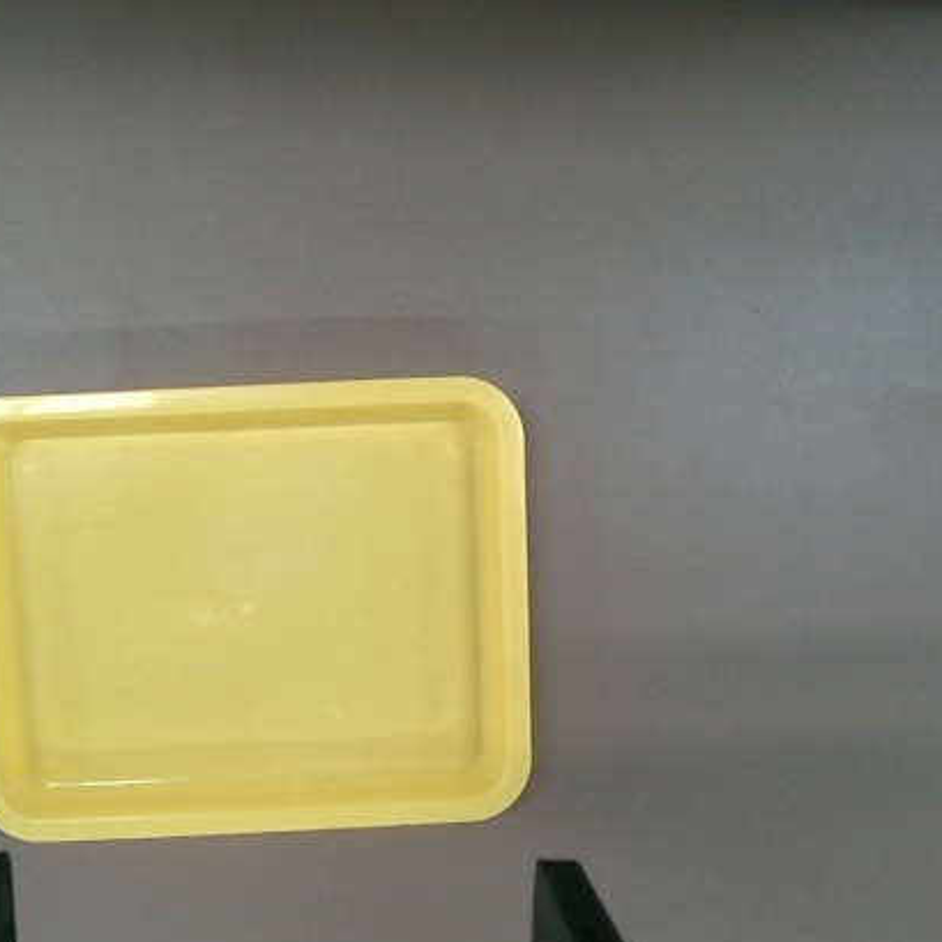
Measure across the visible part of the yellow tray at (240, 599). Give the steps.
True size ≈ 26.4 cm
Edge pixels: (231, 387), (252, 831)
Size in the image = sqrt((252 - 231)^2 + (831 - 387)^2) = 444 px
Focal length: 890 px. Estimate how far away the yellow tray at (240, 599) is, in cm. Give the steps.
Depth = focal length * true size / size in the image = 890 * 26.4 / 444 = 52.9 cm
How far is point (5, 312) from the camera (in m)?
0.529
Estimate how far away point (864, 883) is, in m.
0.564
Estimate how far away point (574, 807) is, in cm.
55.8
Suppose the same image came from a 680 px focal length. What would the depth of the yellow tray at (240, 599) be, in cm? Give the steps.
Depth = focal length * true size / size in the image = 680 * 26.4 / 444 = 40.4 cm
